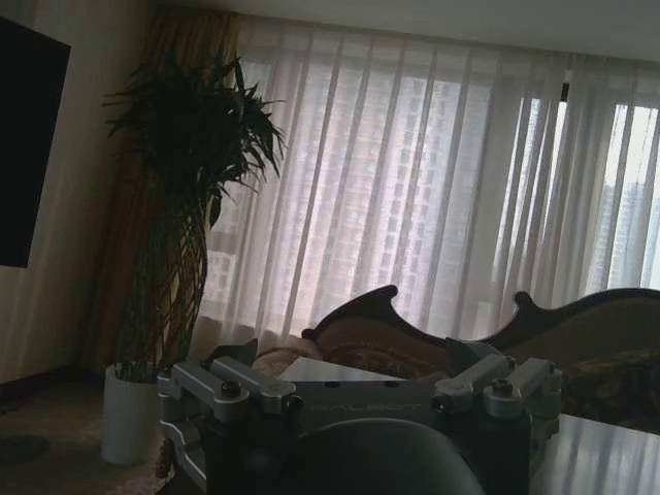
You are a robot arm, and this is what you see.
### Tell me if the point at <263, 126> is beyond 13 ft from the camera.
No

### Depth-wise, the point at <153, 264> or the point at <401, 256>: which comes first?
It looks like the point at <153, 264> is nearer.

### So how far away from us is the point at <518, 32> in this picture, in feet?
The point at <518, 32> sits about 6.8 ft away.

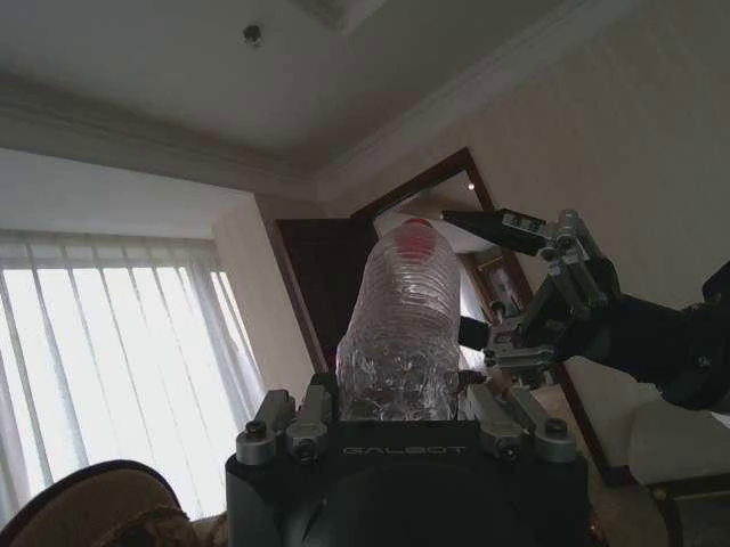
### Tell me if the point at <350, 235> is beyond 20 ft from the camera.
No

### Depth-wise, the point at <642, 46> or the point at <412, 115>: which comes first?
It looks like the point at <642, 46> is nearer.

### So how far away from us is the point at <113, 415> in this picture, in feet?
The point at <113, 415> sits about 6.8 ft away.

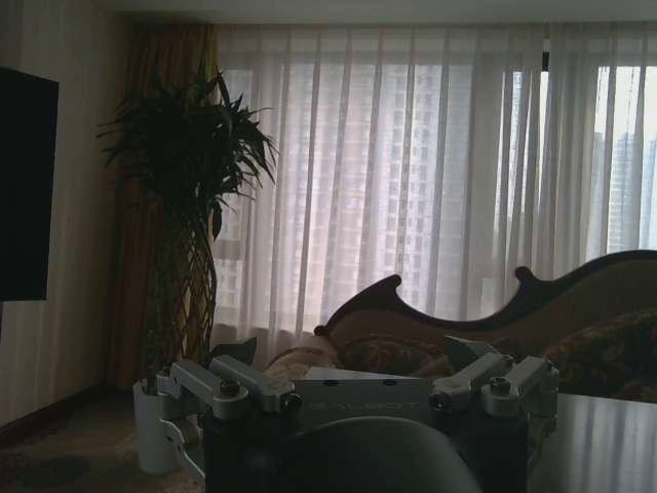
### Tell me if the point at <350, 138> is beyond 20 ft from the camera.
No

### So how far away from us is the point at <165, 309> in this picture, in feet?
The point at <165, 309> sits about 6.0 ft away.

